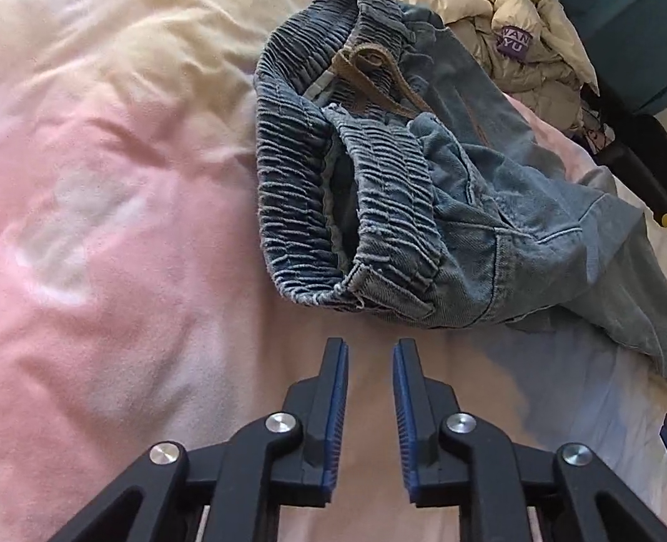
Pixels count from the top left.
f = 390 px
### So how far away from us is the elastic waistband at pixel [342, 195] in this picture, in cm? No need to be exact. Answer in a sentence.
In camera coordinates, the elastic waistband at pixel [342, 195] has a depth of 18 centimeters.

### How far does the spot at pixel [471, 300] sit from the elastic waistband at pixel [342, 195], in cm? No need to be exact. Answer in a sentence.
Measured in 3D, the distance from the elastic waistband at pixel [342, 195] to the spot at pixel [471, 300] is 8 centimeters.

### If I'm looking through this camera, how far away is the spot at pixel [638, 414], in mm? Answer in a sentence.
Seen from the camera, the spot at pixel [638, 414] lies at a depth of 379 millimeters.

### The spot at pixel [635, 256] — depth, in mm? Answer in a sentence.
The spot at pixel [635, 256] lies at roughly 430 millimeters from the camera.

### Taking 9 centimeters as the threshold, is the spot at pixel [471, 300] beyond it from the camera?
Yes.

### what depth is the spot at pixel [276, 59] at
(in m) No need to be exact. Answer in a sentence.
Looking through the camera, the spot at pixel [276, 59] is about 0.21 meters away.

